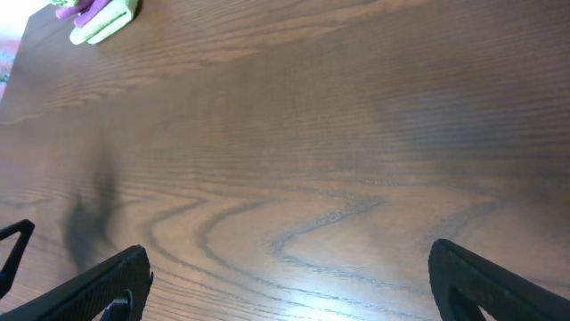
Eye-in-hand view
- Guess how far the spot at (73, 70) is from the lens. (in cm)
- Close to 59.6 centimeters.
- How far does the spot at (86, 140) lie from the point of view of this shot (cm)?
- It's about 49.8 centimeters away.
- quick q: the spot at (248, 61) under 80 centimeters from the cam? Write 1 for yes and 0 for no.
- 1
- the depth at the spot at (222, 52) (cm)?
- Close to 37.9 centimeters.
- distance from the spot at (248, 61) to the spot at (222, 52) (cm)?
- Around 5.0 centimeters, point to point.
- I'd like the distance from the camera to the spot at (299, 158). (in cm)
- Around 28.6 centimeters.
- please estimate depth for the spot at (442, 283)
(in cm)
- That's 8.7 centimeters.
